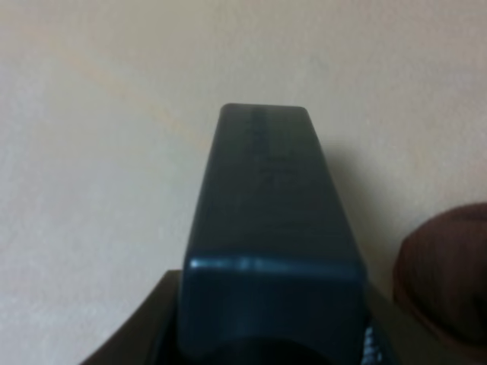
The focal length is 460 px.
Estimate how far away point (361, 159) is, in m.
0.229
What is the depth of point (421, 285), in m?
0.209
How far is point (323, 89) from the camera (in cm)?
22.6
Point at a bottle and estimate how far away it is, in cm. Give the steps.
Position in the image: (266, 229)
Edge pixels: (191, 232), (352, 236)
Size in the image = √((352 − 191)² + (236 − 232)²) = 161 px
Real size ≈ 3.3 cm
Depth = focal length × real size / size in the image = 460 × 3.3 / 161 = 9.4 cm
